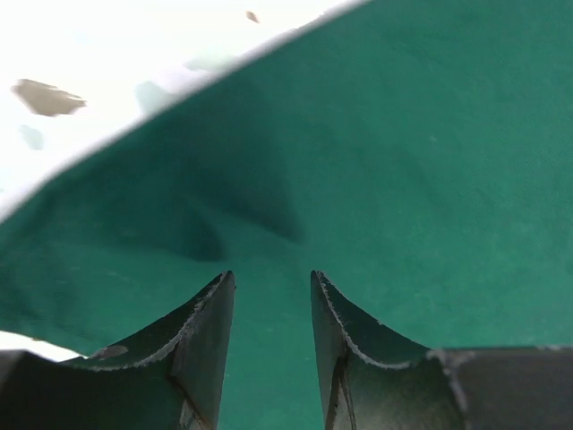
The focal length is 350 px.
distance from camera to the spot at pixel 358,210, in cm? roughly 16.6 centimetres
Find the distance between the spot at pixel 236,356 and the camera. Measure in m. roughly 0.204 metres
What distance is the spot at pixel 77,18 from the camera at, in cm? roughly 9.9 centimetres
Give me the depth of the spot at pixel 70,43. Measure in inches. roughly 4.0 inches
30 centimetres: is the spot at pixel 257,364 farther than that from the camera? nope
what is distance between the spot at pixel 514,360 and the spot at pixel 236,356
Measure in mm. roughly 191 millimetres
